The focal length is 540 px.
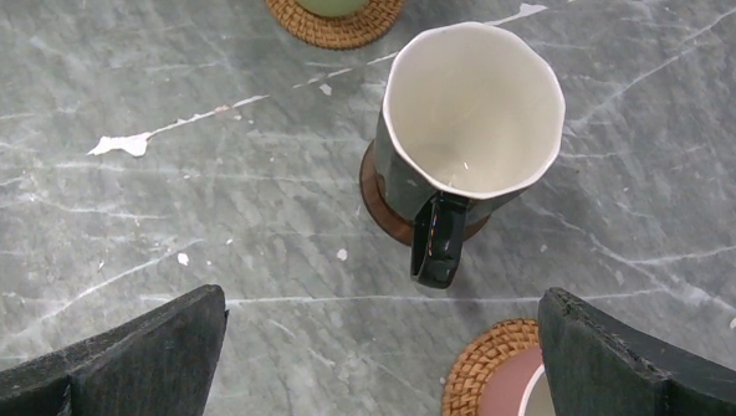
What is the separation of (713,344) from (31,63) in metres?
0.476

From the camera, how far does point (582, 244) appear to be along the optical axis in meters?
0.349

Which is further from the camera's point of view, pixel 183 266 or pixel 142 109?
pixel 142 109

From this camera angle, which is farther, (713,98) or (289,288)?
(713,98)

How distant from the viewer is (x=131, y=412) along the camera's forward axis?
101 mm

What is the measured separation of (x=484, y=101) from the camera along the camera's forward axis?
28.3 cm

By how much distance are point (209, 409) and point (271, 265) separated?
89 millimetres

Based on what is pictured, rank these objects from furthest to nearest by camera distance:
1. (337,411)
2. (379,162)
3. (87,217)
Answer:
1. (87,217)
2. (337,411)
3. (379,162)

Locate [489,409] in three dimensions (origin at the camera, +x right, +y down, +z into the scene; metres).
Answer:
(0.061, 0.101, 0.261)

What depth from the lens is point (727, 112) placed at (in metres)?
0.384

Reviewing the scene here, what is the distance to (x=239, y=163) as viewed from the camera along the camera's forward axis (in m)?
0.348

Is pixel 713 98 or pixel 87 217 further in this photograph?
pixel 713 98

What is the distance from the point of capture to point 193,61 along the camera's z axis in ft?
1.197

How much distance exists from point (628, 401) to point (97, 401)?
3.49 inches

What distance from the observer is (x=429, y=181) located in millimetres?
230

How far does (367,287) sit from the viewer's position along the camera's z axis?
0.332 metres

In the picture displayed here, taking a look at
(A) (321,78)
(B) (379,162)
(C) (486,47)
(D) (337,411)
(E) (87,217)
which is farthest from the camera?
(A) (321,78)

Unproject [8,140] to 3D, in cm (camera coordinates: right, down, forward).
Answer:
(-21.9, -4.0, 34.2)

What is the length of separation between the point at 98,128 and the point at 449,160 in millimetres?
220

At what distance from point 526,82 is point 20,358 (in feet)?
1.019

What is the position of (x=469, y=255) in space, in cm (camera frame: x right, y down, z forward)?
(6.5, 3.0, 34.1)

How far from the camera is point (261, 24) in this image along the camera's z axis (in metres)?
0.376

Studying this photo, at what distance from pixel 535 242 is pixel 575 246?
0.090ft
